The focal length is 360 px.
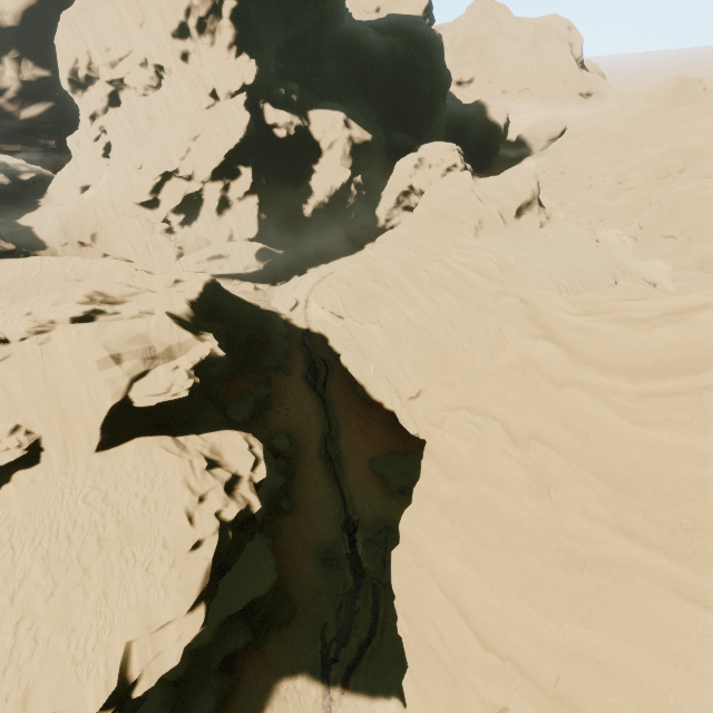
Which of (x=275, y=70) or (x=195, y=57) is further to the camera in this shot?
(x=275, y=70)

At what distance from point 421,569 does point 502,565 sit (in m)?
2.38

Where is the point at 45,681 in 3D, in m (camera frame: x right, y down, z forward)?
(-8.68, 9.05, 9.94)

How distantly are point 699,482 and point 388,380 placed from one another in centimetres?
2514

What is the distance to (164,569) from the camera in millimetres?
11625

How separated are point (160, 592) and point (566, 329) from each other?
48.0 ft

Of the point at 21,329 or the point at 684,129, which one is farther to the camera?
the point at 684,129

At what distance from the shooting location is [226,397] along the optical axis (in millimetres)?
24828

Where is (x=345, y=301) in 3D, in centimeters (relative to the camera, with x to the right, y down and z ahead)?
(-119, -621, 4016)

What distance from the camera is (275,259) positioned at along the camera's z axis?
51219 mm

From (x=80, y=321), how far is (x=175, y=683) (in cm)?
2134

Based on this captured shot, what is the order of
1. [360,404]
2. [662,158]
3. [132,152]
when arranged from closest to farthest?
1. [360,404]
2. [662,158]
3. [132,152]

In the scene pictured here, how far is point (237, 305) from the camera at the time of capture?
35.0 m

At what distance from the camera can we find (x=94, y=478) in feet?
47.0

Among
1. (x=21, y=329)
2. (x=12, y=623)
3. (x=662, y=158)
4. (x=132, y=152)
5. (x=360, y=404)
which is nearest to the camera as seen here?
(x=12, y=623)

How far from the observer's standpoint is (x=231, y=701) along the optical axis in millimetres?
21234

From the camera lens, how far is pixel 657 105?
53.0 m

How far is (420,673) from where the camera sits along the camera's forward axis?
856 cm

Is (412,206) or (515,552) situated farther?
(412,206)

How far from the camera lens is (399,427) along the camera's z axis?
112ft

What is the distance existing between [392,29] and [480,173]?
97.9ft

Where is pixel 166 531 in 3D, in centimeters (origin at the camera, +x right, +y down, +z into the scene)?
(-663, 613, 1245)

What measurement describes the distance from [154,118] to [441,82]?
48.4 metres
